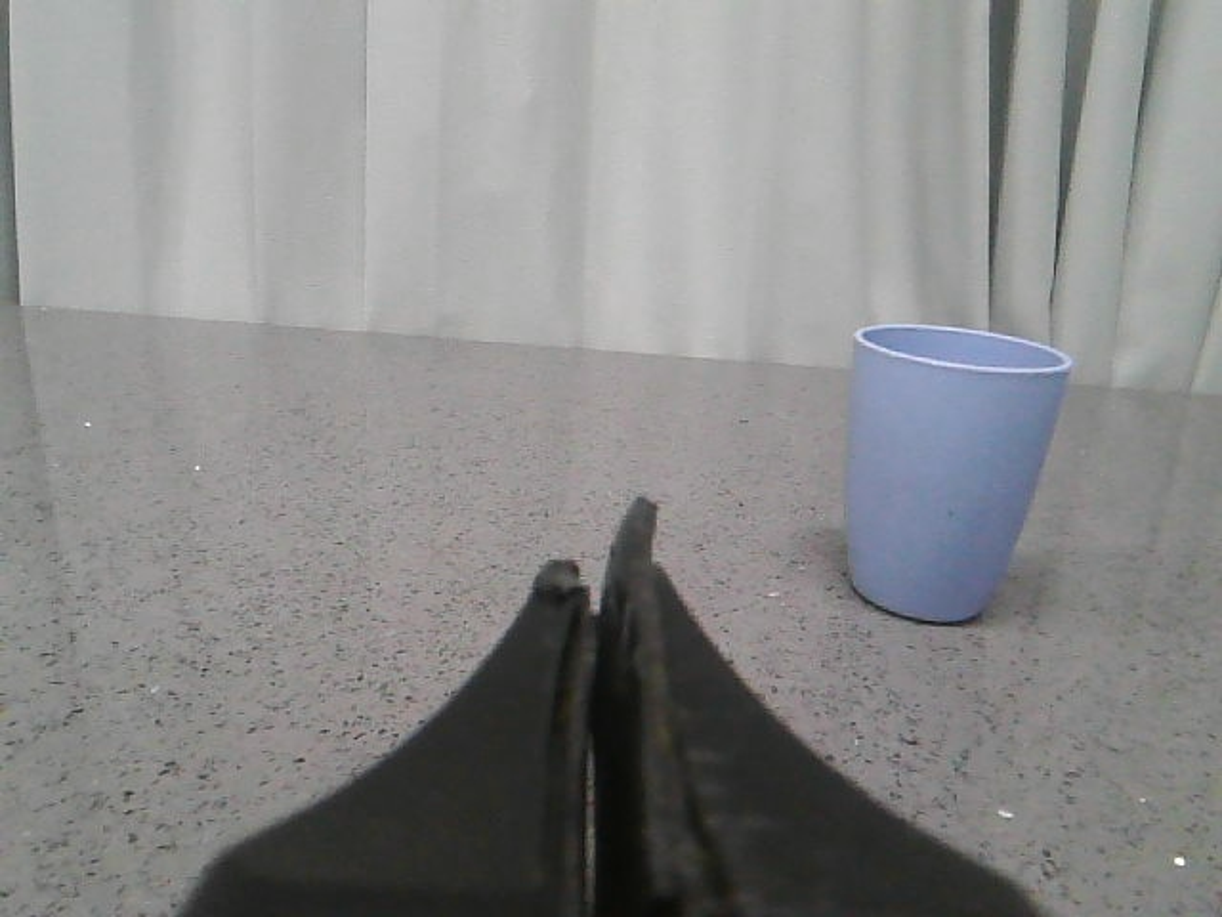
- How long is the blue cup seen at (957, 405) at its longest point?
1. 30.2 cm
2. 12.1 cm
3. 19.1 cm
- 2
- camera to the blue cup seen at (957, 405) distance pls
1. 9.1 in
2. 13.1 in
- 2
